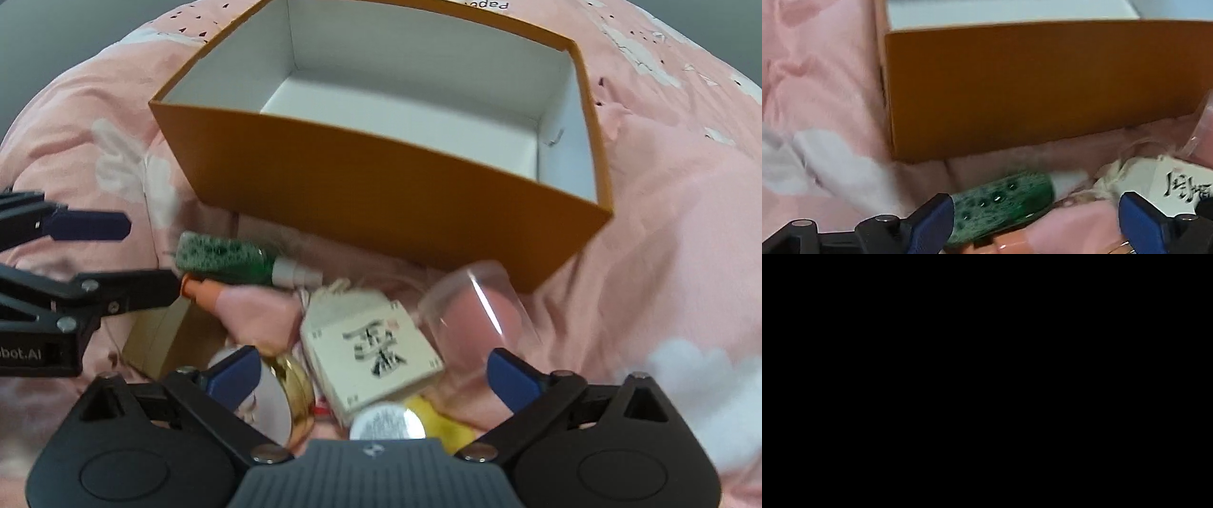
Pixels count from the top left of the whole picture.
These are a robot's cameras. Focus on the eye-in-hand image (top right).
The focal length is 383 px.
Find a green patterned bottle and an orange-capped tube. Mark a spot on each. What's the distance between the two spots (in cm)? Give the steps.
Green patterned bottle: pixel (1003, 202), depth ≈ 23.2 cm
Orange-capped tube: pixel (1003, 252), depth ≈ 22.0 cm
Difference in the image plane ≈ 2.8 cm
Depth difference = 23.2 − 22.0 = 1.2 cm
Distance = √(difference in the image plane² + depth difference²) = √(2.8² + 1.2²) = 3.0 cm
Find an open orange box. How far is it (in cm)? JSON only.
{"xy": [1060, 79], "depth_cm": 22.7}
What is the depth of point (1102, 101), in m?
0.264
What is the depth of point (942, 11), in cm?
35.9
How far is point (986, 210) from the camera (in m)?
0.225
